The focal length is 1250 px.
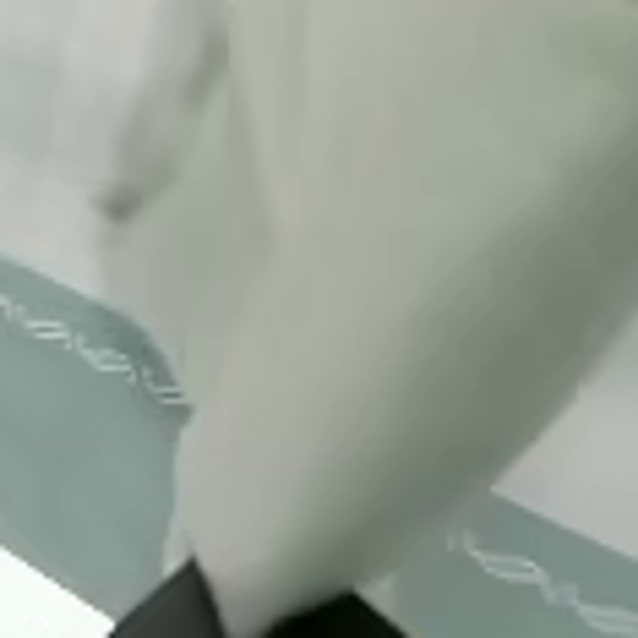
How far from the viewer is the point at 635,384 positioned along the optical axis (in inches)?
13.39

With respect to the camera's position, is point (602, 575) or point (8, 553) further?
point (8, 553)

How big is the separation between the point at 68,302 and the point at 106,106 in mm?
75

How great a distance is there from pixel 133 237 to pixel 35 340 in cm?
6.7

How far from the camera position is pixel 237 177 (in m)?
0.41

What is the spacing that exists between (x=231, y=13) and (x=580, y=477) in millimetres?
184

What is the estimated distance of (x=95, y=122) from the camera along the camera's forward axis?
17.70 inches

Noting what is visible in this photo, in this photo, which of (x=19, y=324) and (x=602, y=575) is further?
(x=19, y=324)

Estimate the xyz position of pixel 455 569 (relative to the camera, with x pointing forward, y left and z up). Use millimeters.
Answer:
(377, -41, -75)

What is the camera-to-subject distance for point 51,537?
48.0 centimetres

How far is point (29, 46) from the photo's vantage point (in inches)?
18.32

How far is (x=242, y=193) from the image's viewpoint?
40.8cm

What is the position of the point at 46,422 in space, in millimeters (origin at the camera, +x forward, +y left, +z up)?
(477, 105, -40)

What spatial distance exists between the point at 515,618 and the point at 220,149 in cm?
17.7

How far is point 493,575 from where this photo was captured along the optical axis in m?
0.37

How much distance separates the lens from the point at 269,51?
15.65 inches

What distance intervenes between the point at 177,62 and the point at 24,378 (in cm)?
14.2

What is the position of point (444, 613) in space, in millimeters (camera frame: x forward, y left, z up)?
(380, -38, -89)

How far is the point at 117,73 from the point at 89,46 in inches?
0.66

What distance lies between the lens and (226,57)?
41.1 centimetres
